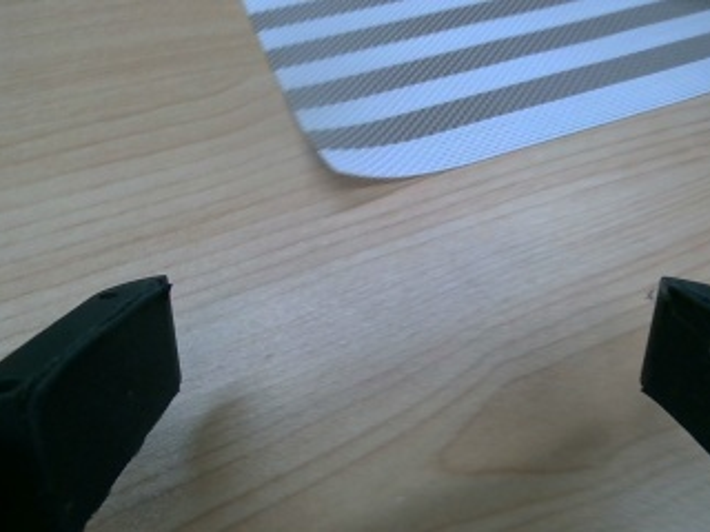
Operator: Going by depth from the camera, is the striped mat near (513, 76) the nearer one relative to the spot at (18, 309)? Answer in JSON.
Robot: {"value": false}
Operator: The spot at (85, 149) — depth, in inches? Answer in JSON.
Robot: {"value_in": 5.6}
Operator: Quick one: depth of the spot at (187, 205), in inches? Answer in JSON.
Robot: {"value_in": 5.2}
Operator: Where along the depth axis is the spot at (484, 236), counting from the camera, in inches? Answer in JSON.
Robot: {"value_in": 5.0}
